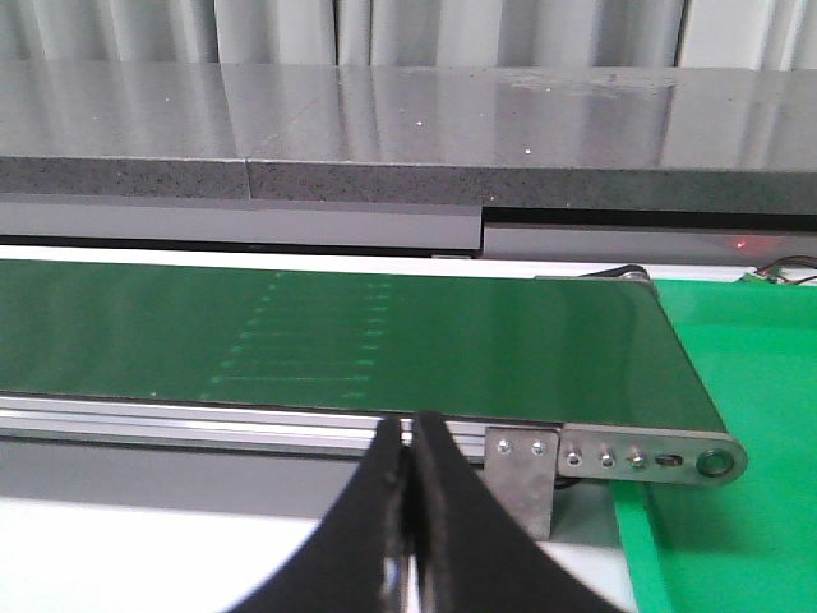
Suppose two grippers wait at opposite side edges of the image. Which one, right or left, has the longer reach to the metal end bracket located at (x=613, y=455)? Answer: left
If the picture were mirrored horizontally, on which side of the belt located at (x=384, y=337) would the metal end bracket located at (x=613, y=455) show up, left or right? Answer: left
